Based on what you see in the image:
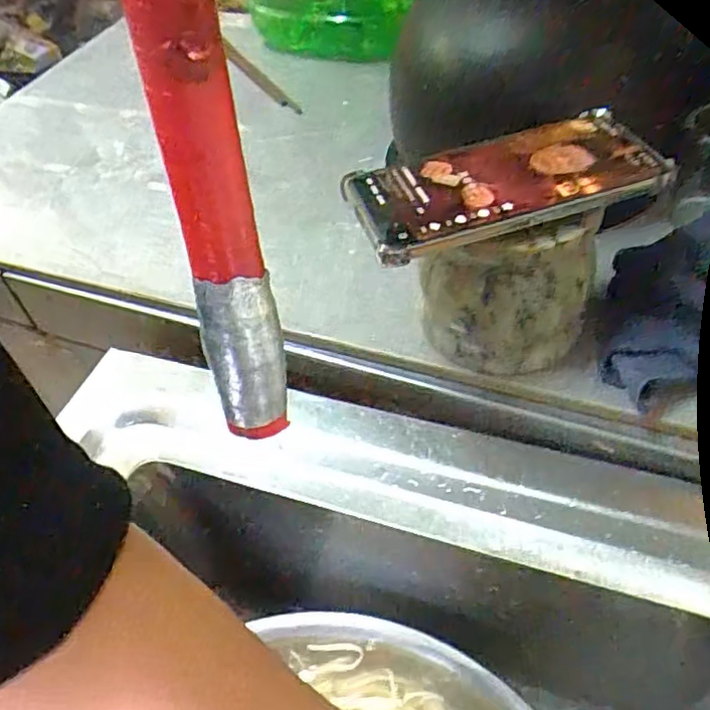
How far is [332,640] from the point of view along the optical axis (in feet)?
1.527

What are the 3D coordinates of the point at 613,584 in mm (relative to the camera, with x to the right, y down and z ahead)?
(144, 128, 357)

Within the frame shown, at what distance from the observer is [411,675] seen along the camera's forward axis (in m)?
0.449

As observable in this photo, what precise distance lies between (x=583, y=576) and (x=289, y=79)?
0.617 m

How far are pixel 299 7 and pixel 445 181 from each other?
44.9 cm

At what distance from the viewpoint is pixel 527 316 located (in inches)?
14.75

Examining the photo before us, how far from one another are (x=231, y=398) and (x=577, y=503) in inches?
10.62

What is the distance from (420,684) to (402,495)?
147 millimetres

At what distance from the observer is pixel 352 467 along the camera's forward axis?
42.1 cm

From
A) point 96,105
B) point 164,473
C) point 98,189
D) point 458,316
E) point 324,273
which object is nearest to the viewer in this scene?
point 458,316

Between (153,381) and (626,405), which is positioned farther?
(153,381)

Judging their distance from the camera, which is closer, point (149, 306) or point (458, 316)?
point (458, 316)

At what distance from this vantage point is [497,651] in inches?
19.03

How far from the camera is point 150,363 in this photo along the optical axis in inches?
19.52

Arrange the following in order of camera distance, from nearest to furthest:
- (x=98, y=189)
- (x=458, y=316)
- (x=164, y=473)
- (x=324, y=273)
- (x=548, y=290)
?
(x=548, y=290)
(x=458, y=316)
(x=164, y=473)
(x=324, y=273)
(x=98, y=189)

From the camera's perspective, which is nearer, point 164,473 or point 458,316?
point 458,316

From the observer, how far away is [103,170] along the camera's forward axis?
2473 mm

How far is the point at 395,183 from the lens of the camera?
0.363 metres

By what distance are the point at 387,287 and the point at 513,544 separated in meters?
0.194

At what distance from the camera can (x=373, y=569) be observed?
0.469m

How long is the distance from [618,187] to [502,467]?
0.584 feet

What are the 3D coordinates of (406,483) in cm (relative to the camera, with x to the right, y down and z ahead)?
(3.3, 8.1, 40.9)

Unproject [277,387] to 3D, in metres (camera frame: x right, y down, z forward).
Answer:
(-0.023, 0.010, 0.188)
